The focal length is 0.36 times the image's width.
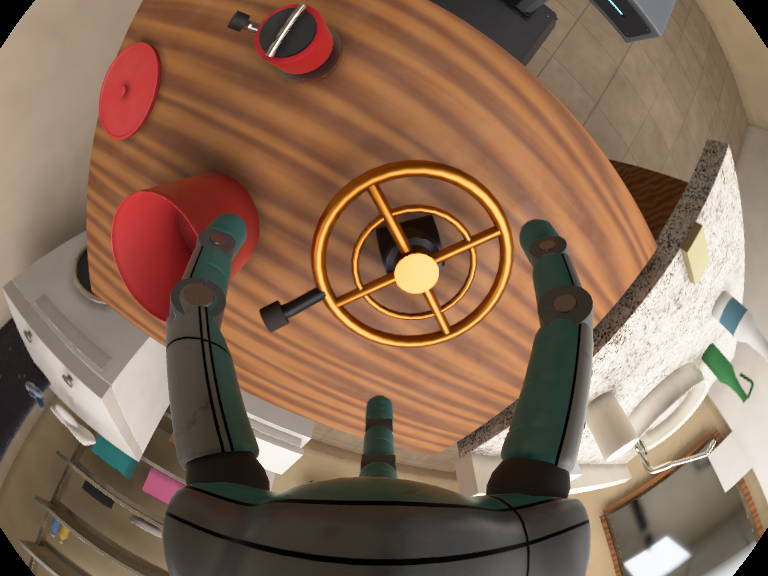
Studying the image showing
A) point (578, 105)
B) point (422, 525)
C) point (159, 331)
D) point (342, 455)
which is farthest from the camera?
point (342, 455)

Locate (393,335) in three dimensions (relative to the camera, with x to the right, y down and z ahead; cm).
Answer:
(1.1, 5.7, 32.2)

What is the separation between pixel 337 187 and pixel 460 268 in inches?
7.23

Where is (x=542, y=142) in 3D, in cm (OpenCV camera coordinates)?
(19.0, -17.5, 25.7)

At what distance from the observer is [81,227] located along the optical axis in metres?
0.892

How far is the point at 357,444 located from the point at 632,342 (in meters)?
2.243

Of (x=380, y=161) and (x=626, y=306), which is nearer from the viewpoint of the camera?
(x=380, y=161)

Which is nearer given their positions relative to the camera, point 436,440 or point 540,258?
point 540,258

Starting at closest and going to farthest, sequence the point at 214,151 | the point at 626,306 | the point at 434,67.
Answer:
the point at 434,67 → the point at 214,151 → the point at 626,306

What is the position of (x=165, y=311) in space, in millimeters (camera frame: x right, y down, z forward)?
(-253, 27, 244)

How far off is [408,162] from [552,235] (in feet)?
0.527

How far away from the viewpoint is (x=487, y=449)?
56.3cm

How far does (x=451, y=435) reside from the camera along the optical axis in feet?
1.830

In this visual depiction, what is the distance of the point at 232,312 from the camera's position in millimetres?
382

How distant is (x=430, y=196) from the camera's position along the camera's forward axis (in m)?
0.298

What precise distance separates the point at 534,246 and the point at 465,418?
53.1 cm

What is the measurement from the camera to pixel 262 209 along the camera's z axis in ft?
0.996

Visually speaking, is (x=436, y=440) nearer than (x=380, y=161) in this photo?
No

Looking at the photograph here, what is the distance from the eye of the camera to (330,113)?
250 millimetres

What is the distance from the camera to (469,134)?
0.852ft

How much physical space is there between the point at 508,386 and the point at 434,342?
268mm

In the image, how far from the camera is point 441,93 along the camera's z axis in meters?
0.237

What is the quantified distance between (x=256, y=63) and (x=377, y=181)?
214mm
